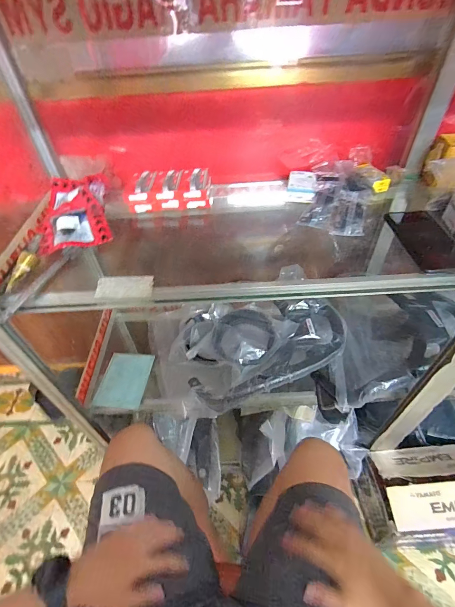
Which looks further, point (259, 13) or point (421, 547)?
point (421, 547)

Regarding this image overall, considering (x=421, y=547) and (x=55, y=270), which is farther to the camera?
(x=421, y=547)

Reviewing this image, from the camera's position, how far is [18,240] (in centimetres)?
56.2

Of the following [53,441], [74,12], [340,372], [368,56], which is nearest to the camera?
[74,12]

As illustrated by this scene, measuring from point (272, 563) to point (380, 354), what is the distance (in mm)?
491

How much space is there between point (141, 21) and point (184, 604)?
2.936 ft

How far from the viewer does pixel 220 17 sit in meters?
0.508

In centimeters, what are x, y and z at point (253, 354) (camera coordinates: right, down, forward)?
(6.2, 12.1, 73.2)

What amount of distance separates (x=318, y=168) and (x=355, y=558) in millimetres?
703

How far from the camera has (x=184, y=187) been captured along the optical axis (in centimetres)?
62.3

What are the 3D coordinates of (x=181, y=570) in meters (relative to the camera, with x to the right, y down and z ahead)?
(-0.070, 0.407, 0.470)

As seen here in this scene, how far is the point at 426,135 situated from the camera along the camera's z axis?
0.620 m

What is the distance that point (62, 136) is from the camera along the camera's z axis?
68.8 cm

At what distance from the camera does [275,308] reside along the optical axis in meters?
0.829

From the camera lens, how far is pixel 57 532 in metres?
0.942

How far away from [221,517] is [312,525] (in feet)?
1.893

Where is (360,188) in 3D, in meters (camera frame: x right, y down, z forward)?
(0.264, -0.229, 0.611)

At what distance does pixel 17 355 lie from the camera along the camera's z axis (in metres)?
0.521

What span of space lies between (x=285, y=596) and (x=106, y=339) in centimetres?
69.7

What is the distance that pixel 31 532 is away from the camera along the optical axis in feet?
3.092

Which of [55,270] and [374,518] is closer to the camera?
[55,270]

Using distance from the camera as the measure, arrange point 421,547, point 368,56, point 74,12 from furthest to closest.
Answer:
point 421,547 → point 368,56 → point 74,12

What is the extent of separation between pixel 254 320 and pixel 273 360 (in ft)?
0.403
